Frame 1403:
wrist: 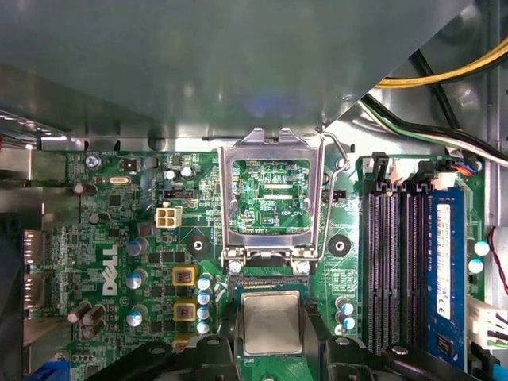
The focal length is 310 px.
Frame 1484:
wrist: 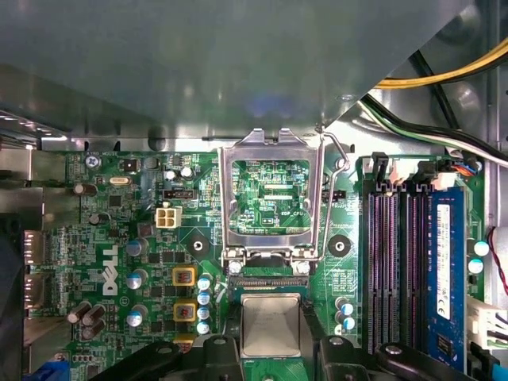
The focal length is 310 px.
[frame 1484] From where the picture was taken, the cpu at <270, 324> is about 159 millimetres away.
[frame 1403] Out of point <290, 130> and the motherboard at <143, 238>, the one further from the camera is the motherboard at <143, 238>.
